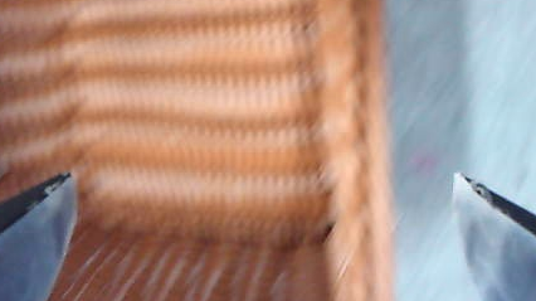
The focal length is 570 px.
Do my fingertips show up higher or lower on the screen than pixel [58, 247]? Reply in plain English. In the camera image, the fingertips appear higher than pixel [58, 247].
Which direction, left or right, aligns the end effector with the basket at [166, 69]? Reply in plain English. Left, no doubt.
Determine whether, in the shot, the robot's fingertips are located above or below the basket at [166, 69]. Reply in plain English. In the shot, the robot's fingertips are below the basket at [166, 69].
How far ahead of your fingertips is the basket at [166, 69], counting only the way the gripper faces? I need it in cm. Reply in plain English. Approximately 13.2 centimetres.
